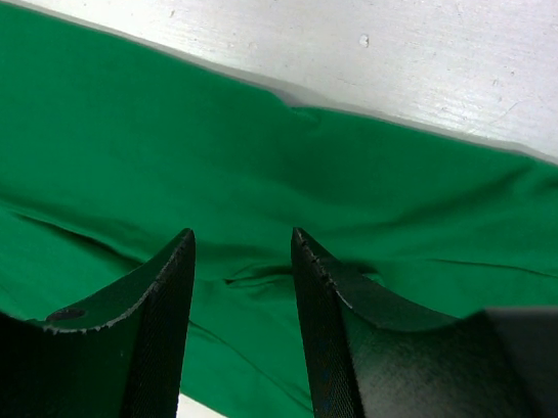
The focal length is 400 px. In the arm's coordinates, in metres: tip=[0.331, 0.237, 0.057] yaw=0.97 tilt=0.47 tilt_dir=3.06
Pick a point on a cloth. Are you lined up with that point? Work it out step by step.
Cloth: at (72, 144)
Spot straight below the gripper: (267, 177)
Gap right in the image ≈ -0.100 m
Gap up in the image ≈ 0.008 m
Image right, in the arm's axes = (cos(yaw), sin(yaw)) = (cos(0.97), sin(0.97)) = (0.565, 0.825)
Image up, in the arm's axes = (-sin(yaw), cos(yaw)) = (-0.825, 0.565)
Move = gap right · image right + gap up · image up = -0.100 · (0.565, 0.825) + 0.008 · (-0.825, 0.565) = (-0.063, -0.078) m
New position = tip + move = (0.331, 0.237) + (-0.063, -0.078) = (0.268, 0.159) m
Distance to move = √((-0.063)² + (-0.078)²) = 0.100 m
Lined up (within 0.02 m)? 0.100 ≥ 0.02, so no
